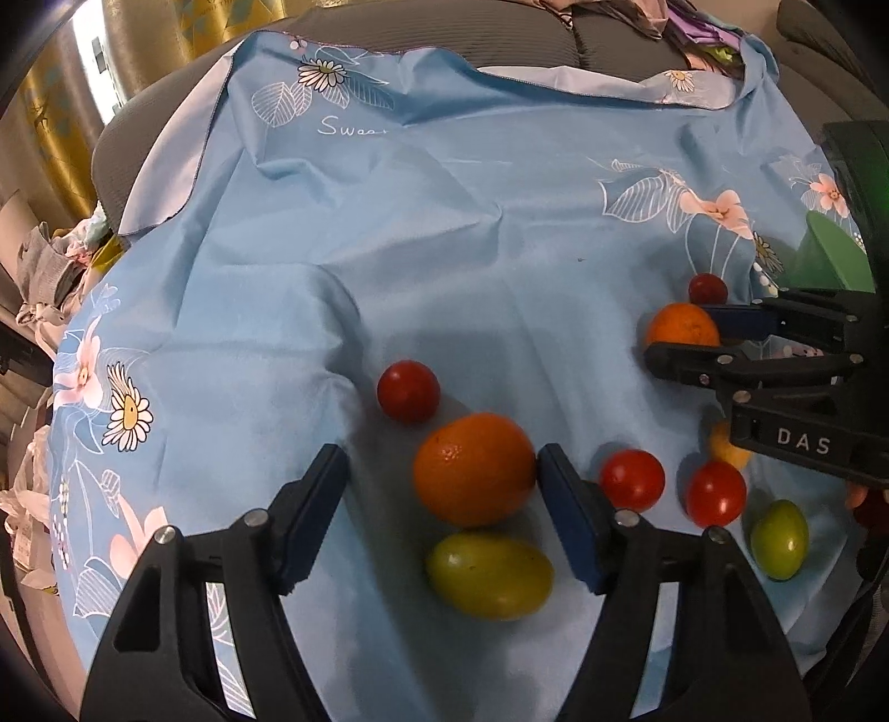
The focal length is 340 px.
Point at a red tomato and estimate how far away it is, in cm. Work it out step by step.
Position in the image: (408, 390)
Edge pixels: (408, 359), (408, 425)
Size in pixels = 425 - 359 = 66 px
Real size ≈ 2.8 cm
Depth = focal length * real size / size in pixels = 340 * 2.8 / 66 = 14.4 cm
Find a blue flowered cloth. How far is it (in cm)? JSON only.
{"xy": [444, 222], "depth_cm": 17.8}
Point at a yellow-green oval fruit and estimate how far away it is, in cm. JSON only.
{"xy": [490, 573], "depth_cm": 9.4}
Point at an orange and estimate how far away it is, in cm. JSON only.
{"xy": [474, 468], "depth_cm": 10.4}
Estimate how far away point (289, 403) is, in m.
0.131
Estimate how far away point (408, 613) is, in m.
0.091
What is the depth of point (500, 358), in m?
0.169
